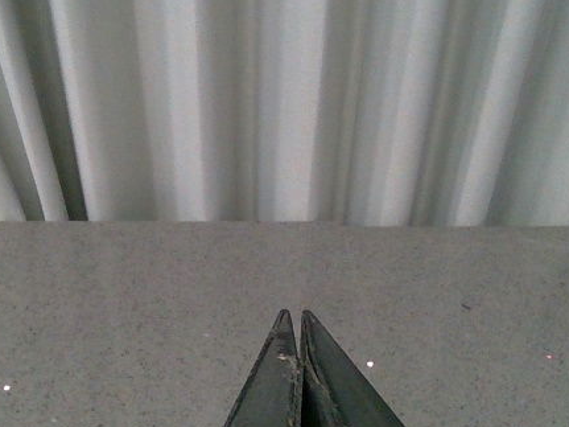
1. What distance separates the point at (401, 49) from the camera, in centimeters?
Somewhere near 58.8 cm.
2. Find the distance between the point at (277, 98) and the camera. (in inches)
Estimated at 24.4 in.
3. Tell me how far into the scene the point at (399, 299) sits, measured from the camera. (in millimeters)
Around 553 mm.
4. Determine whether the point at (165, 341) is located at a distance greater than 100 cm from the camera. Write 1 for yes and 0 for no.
0
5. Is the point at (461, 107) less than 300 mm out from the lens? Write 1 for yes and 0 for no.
0
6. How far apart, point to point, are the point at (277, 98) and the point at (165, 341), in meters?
roughly 0.306 m
